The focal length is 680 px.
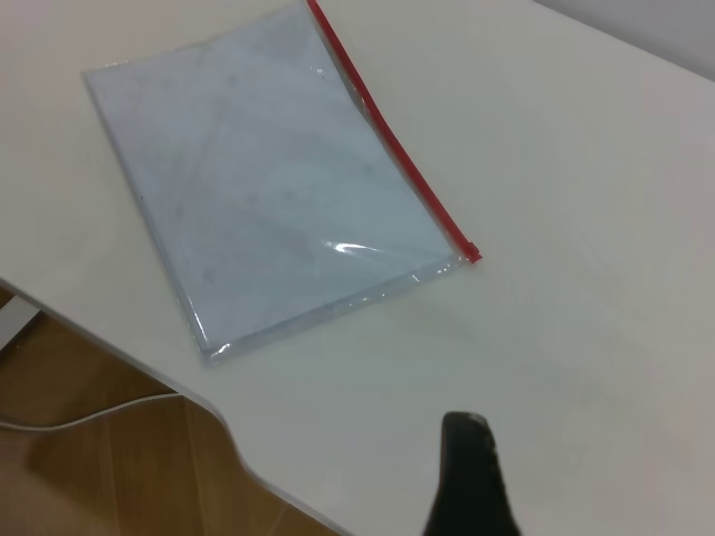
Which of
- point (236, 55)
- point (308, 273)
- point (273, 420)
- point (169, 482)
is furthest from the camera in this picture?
point (169, 482)

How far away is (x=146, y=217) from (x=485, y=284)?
0.279 meters

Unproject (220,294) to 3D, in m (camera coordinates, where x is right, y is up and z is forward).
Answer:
(-0.100, -0.016, 0.520)

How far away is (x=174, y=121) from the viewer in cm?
60.6

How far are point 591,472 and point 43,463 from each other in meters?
0.952

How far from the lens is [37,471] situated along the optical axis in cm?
112.0

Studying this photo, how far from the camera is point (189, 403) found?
48.7 centimetres

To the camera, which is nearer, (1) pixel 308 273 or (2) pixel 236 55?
(1) pixel 308 273

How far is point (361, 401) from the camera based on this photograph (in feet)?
1.595

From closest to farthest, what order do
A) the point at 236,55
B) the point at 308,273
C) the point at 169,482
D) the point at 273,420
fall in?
the point at 273,420 → the point at 308,273 → the point at 236,55 → the point at 169,482

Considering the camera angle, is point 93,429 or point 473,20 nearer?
point 473,20

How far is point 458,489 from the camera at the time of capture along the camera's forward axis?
97 millimetres

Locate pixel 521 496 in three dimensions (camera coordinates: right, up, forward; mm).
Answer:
(115, -151, 463)

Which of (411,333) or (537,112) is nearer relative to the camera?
(411,333)

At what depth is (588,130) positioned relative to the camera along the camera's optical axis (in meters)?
0.651

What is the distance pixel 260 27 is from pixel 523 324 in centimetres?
39.2

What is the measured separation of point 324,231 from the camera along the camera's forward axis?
1.833 ft

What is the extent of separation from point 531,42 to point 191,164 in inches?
14.79

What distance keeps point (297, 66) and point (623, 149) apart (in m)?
0.318

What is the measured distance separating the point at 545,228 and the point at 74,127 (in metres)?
0.414

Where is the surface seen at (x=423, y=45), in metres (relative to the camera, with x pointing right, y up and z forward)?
(0.073, 0.231, 0.690)

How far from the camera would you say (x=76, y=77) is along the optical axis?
0.622 metres

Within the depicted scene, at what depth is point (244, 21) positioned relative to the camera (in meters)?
0.684
